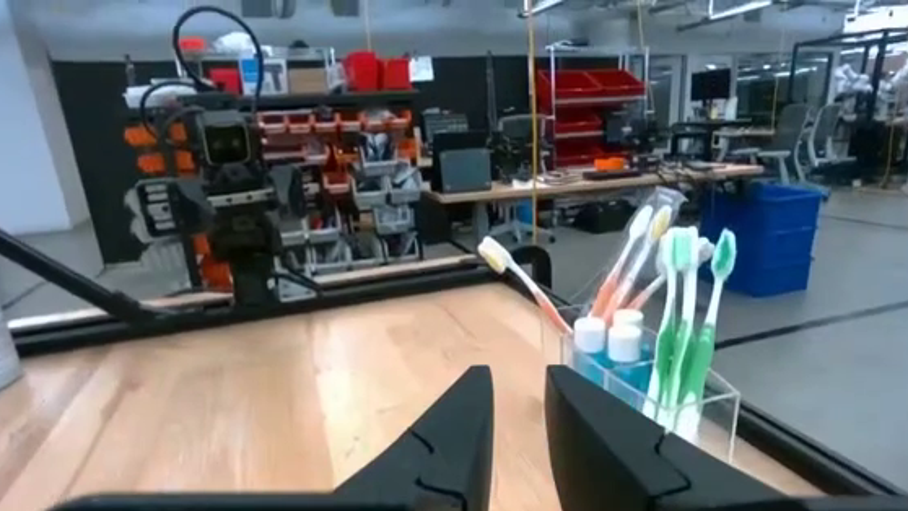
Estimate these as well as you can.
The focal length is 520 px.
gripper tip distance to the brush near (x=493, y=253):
35 cm.
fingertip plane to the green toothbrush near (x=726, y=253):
26 cm.
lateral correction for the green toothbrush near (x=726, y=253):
Right.
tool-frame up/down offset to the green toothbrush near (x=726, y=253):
Down 5 cm.
